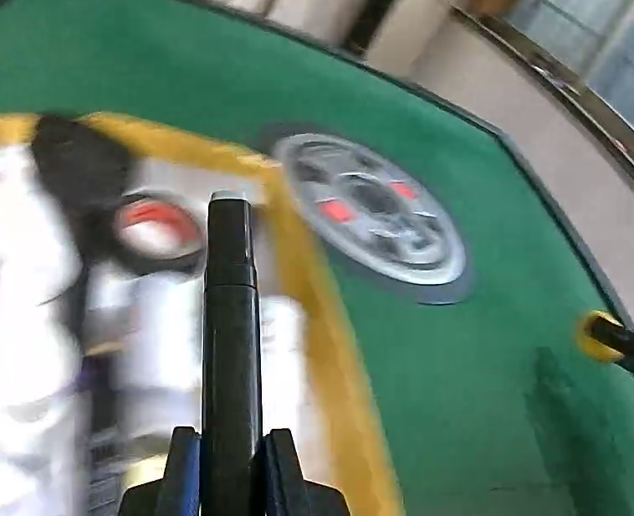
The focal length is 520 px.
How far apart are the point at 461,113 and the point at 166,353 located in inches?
31.81

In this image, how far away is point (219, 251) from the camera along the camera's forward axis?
13.7cm

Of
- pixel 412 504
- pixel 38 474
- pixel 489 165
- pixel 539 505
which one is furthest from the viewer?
pixel 489 165

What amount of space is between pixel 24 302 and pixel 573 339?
493 millimetres

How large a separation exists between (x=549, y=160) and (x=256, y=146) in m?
1.430

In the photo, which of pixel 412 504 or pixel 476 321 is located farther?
pixel 476 321

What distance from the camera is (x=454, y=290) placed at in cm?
41.8

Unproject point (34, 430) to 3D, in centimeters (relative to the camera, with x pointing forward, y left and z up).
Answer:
(16.4, 10.5, -6.4)

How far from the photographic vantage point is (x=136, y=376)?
0.186 m

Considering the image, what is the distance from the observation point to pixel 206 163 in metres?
0.304

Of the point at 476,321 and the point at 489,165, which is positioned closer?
the point at 476,321

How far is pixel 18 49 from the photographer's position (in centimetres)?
37.7

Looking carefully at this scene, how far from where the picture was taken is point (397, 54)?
2044 millimetres

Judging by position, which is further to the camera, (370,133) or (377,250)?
(370,133)

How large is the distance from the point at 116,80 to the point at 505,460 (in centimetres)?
42.4

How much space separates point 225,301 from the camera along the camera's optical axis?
0.418ft

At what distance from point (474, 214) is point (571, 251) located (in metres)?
0.221

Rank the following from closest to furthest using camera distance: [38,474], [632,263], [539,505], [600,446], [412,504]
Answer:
[38,474] < [412,504] < [539,505] < [600,446] < [632,263]

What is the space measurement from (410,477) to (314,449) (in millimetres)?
85

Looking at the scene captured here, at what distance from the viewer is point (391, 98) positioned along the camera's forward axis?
738 mm

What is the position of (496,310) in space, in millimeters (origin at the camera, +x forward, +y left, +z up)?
(437, -161, -43)

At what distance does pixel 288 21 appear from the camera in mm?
2243

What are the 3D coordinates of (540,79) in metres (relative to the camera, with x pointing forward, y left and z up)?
(1.651, -0.821, 0.641)
